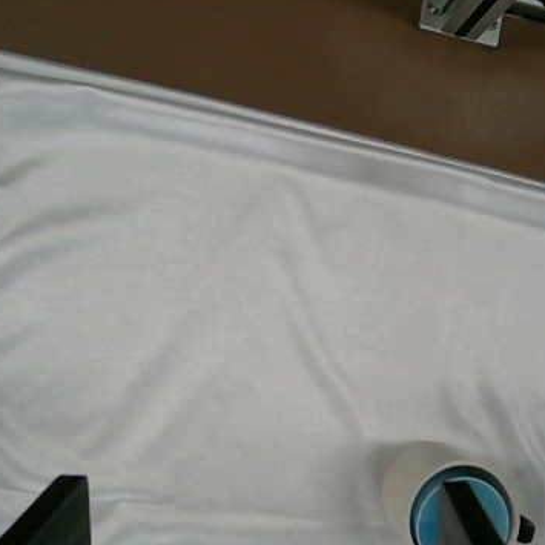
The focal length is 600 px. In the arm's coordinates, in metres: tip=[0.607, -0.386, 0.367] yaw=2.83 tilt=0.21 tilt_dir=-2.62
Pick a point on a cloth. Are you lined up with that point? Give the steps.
Cloth: pixel (203, 306)
Going straight down, the gripper lands at: (234, 380)
Error right in the picture: about -0.027 m
Error up in the picture: about 0.066 m
Picture right, in the arm's axes = (cos(yaw), sin(yaw)) = (cos(2.83), sin(2.83)) = (-0.952, 0.307)
Picture up, in the arm's axes = (-sin(yaw), cos(yaw)) = (-0.307, -0.952)
Move = error right * picture right + error up * picture up = -0.027 * (-0.952, 0.307) + 0.066 * (-0.307, -0.952) = (0.005, -0.071) m
Target = tip + move = (0.607, -0.386) + (0.005, -0.071) = (0.612, -0.457) m
Length of the move = sqrt(0.005^2 + (-0.071)^2) = 0.071 m
Lined up (within 0.02 m)? 0.071 >= 0.02, so no
